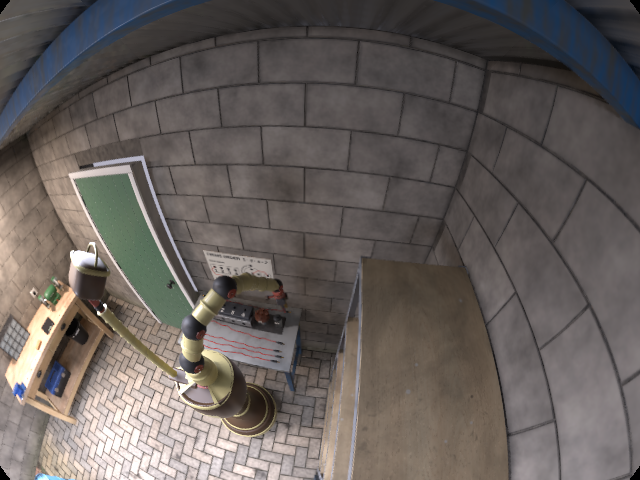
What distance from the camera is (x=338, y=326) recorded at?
190.4cm

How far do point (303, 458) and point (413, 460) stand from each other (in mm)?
1823

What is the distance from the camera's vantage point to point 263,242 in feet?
4.49

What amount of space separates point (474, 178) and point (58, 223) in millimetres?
3862

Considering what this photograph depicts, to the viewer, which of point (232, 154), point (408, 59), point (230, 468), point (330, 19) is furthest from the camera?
point (230, 468)

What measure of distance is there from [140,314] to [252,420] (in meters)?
2.10

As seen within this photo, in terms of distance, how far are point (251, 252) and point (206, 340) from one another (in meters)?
0.78

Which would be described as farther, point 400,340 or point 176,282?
point 176,282

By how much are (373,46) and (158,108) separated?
103.6 centimetres

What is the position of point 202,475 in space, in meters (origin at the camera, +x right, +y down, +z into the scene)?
(-1.058, 2.120, 1.162)

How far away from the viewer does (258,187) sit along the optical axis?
112.8cm

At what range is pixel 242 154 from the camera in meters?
1.02

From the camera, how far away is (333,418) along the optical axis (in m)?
1.07

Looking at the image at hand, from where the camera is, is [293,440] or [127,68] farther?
[293,440]

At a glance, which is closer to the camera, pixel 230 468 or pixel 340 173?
pixel 340 173

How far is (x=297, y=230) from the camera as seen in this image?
1.28 m

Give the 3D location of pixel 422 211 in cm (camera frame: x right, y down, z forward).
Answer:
(51.2, -14.2, 109.9)

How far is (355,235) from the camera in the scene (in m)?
1.25

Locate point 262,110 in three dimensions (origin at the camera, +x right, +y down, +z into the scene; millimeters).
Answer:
(-243, -546, 874)

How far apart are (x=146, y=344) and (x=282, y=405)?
1776 millimetres

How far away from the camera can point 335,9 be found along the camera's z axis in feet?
1.51

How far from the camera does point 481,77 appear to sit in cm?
63.6

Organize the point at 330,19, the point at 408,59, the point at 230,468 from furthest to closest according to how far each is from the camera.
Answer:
1. the point at 230,468
2. the point at 408,59
3. the point at 330,19
